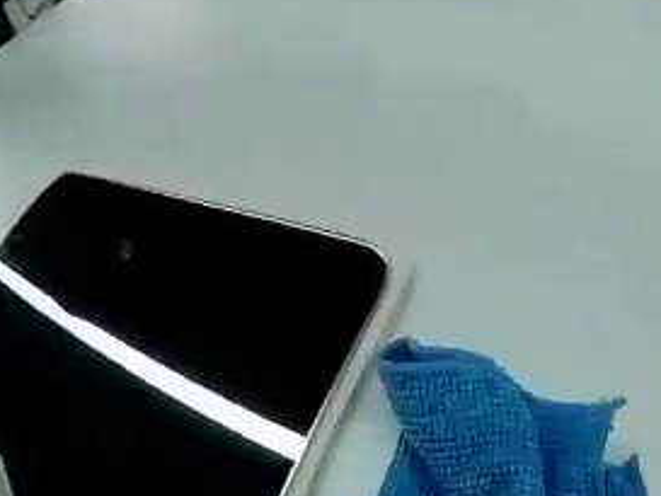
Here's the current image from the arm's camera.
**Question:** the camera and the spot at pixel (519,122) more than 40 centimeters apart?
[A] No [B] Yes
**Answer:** A

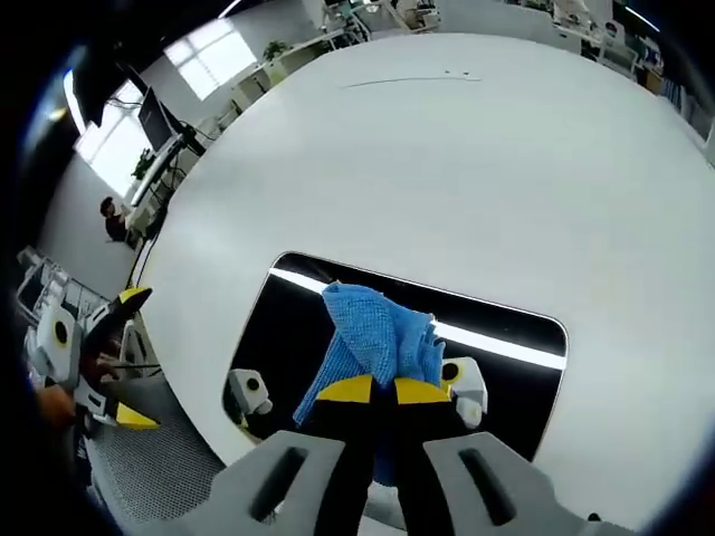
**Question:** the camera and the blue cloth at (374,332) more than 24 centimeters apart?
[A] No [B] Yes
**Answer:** A

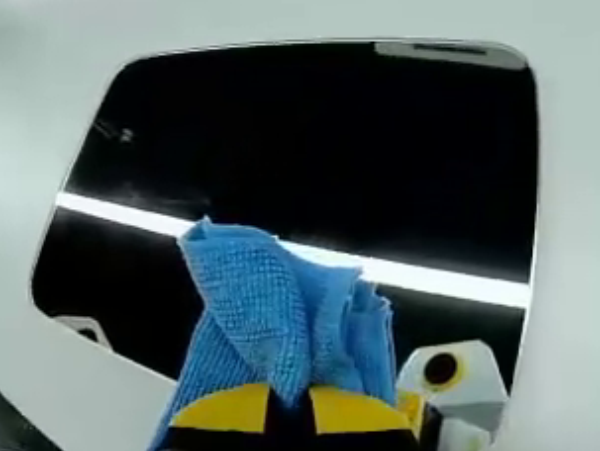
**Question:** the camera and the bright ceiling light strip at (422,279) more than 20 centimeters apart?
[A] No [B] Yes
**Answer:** A

